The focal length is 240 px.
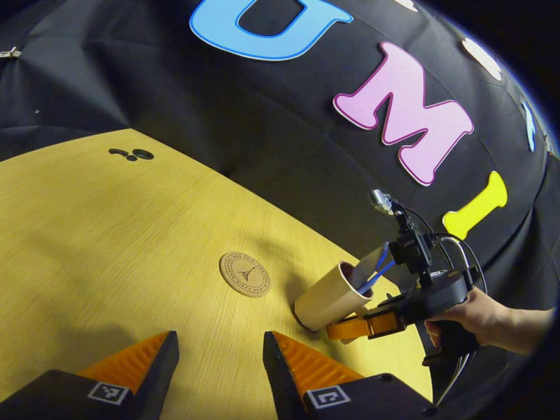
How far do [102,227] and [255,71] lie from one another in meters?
0.475

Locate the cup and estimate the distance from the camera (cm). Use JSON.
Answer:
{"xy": [333, 296], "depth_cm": 28.1}

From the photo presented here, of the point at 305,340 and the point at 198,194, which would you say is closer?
the point at 305,340

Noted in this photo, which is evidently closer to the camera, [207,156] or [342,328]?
[342,328]

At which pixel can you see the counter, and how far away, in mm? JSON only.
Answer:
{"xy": [53, 257], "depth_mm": 145}

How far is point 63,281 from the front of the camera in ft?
0.445

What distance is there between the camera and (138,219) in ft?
0.918

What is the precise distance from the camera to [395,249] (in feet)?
1.028

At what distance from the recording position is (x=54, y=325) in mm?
97

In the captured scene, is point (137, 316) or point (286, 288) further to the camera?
point (286, 288)

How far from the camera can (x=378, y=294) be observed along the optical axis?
0.623m

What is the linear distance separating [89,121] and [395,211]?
0.760 m

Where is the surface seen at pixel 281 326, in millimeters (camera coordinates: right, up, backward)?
(10, -177, -278)

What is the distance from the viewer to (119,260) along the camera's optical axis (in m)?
0.206

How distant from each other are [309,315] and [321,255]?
276mm

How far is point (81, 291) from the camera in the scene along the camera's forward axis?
0.470 feet

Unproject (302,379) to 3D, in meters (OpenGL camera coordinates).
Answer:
(0.017, -0.090, -0.083)

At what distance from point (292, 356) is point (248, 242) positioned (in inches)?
12.26

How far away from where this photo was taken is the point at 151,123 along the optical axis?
52.9cm

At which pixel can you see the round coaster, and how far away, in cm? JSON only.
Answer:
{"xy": [245, 274], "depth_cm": 32.1}
